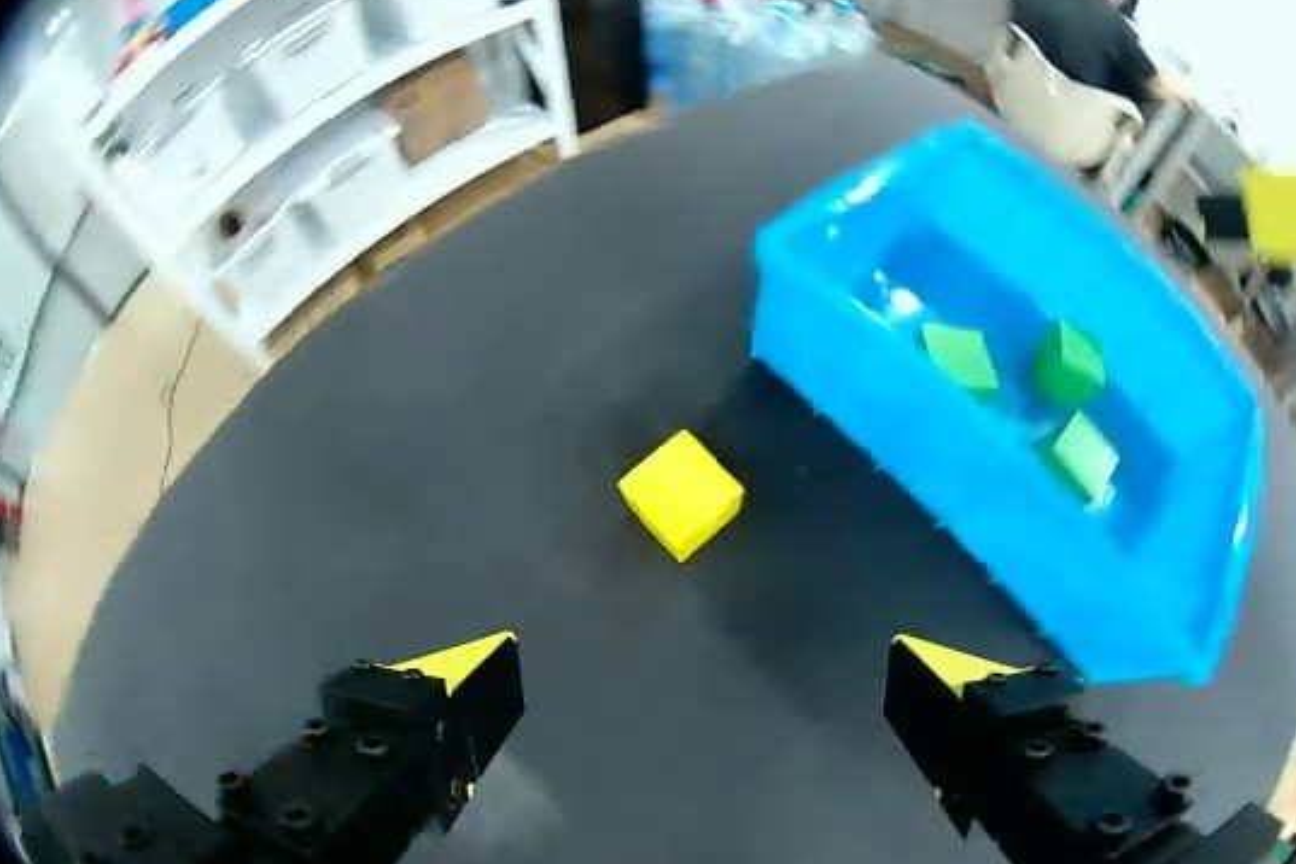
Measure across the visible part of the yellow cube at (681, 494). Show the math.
Real size ≈ 3.2 cm
Edge pixels: (647, 528), (716, 460)
Apparent size = √((716 − 647)² + (528 − 460)²) = 97 px
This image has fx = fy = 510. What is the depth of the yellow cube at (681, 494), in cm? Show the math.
Distance = focal length × real size ÷ apparent size = 510 × 3.2 ÷ 97 = 16.8 cm
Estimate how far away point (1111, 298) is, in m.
0.19
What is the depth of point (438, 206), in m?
1.24
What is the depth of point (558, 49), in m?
1.00
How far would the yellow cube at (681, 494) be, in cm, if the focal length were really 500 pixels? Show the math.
Distance = focal length × real size ÷ apparent size = 500 × 3.2 ÷ 97 = 16.5 cm
